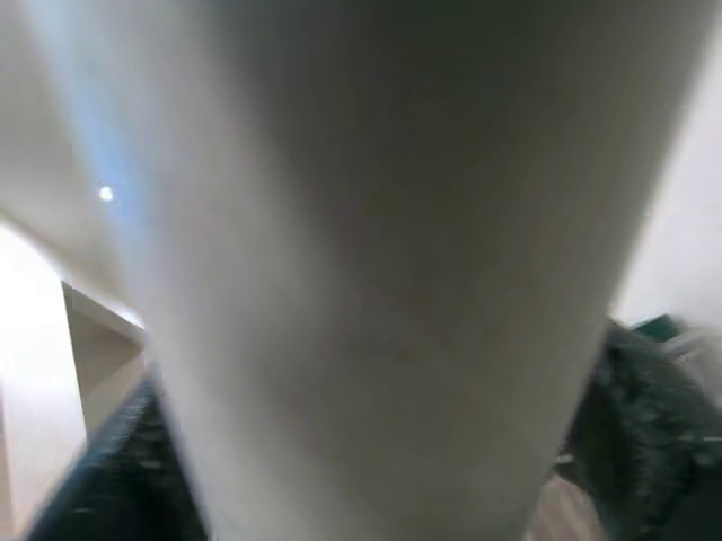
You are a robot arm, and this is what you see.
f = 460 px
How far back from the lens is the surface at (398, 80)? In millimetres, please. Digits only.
34

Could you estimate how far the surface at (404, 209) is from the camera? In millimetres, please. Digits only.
38

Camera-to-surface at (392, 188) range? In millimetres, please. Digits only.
37

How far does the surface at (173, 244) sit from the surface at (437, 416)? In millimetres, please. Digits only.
38

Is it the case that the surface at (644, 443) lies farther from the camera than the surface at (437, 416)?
yes

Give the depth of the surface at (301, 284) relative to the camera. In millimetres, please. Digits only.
44

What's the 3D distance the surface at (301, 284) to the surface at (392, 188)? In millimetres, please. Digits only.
14

